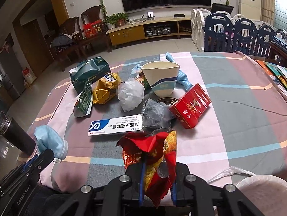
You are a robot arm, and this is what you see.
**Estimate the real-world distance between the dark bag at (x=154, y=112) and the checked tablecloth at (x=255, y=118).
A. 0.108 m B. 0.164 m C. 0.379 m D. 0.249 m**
D

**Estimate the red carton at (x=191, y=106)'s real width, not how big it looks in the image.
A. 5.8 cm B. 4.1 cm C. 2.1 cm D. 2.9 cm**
A

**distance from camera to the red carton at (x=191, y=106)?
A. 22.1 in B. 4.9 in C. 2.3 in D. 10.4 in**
D

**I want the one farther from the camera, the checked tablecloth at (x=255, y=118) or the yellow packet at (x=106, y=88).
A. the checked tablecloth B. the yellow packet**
B

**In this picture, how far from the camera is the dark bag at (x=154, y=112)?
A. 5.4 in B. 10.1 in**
B

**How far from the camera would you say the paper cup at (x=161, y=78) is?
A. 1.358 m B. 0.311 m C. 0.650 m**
B

